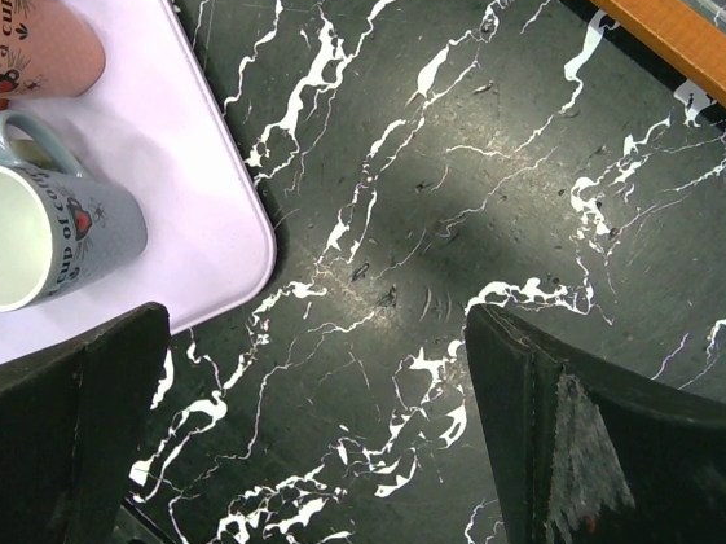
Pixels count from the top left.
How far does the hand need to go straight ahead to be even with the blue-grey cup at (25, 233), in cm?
Still 7.6 cm.
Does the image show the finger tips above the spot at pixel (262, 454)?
Yes.
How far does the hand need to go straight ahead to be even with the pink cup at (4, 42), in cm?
Still 13.9 cm.
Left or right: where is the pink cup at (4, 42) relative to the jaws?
The answer is left.
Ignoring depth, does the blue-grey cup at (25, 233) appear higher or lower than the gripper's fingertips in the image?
The blue-grey cup at (25, 233) is higher in the image.
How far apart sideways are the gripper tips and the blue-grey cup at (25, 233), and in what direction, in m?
Roughly 0.138 m left for the blue-grey cup at (25, 233).
